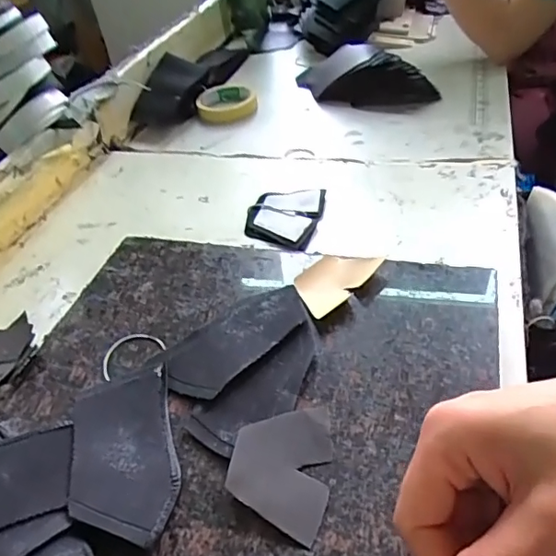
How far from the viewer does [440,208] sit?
55.0 cm

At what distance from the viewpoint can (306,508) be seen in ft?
1.026

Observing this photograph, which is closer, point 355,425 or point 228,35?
point 355,425

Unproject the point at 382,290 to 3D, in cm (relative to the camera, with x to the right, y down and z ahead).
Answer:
(8.7, 1.0, 44.0)

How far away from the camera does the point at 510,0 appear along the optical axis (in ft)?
2.441

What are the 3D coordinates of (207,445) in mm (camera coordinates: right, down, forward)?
(-47, 111, 352)

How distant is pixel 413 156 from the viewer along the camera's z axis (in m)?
0.634

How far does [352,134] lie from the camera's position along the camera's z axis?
2.334 ft

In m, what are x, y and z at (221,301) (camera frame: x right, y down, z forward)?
(-0.049, 0.020, 0.456)

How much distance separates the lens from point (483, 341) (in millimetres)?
391

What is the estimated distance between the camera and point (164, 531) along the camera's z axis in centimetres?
31.3

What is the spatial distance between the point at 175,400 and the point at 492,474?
0.757 ft

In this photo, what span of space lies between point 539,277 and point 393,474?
308 millimetres

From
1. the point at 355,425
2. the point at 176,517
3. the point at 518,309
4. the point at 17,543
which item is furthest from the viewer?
the point at 518,309

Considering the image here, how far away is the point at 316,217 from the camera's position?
0.560 metres

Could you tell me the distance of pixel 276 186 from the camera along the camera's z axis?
0.614 metres

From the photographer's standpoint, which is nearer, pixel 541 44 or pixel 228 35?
pixel 541 44

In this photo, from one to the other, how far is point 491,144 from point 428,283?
289 mm

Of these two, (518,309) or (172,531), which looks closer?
(172,531)

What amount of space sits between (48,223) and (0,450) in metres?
0.342

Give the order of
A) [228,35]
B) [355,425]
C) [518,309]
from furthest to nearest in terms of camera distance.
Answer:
1. [228,35]
2. [518,309]
3. [355,425]

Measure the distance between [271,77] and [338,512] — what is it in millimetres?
740

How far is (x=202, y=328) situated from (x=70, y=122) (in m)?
0.380
